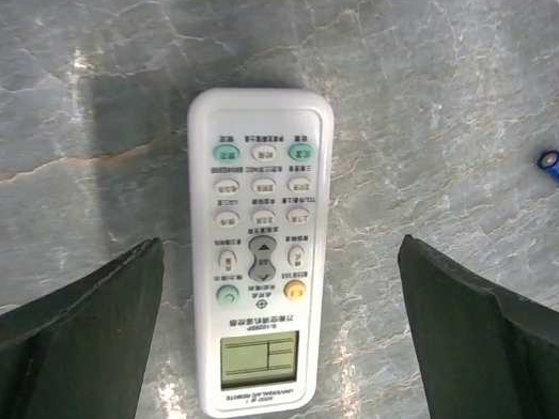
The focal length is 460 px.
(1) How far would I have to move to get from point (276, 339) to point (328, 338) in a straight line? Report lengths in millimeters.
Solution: 39 millimeters
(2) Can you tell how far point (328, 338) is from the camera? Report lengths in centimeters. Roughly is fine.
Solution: 21 centimeters
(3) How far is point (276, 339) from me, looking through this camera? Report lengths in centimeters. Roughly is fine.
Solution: 18 centimeters
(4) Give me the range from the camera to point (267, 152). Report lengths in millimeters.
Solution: 152 millimeters
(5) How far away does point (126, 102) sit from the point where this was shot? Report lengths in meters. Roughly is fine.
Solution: 0.16 meters
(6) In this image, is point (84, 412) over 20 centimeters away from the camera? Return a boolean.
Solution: False
